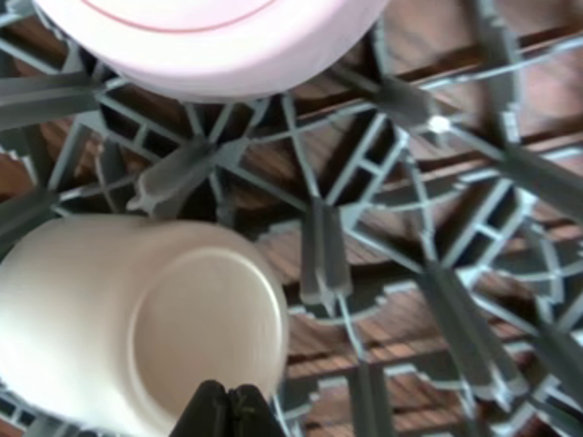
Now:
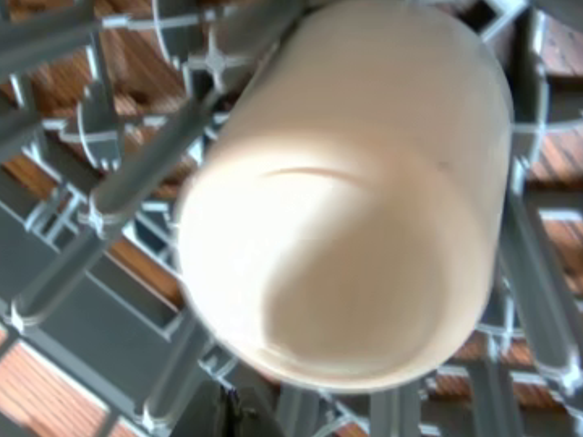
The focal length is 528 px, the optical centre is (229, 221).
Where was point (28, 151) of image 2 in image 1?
out of view
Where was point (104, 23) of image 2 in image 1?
out of view
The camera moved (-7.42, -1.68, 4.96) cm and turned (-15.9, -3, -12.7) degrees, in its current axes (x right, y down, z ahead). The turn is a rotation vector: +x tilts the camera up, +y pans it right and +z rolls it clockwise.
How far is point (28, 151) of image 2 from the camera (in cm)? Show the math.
In image 1: out of view, so can't triangulate
Depth ≈ 22.0 cm
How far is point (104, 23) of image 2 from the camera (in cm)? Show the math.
In image 1: out of view, so can't triangulate
Depth ≈ 19.3 cm
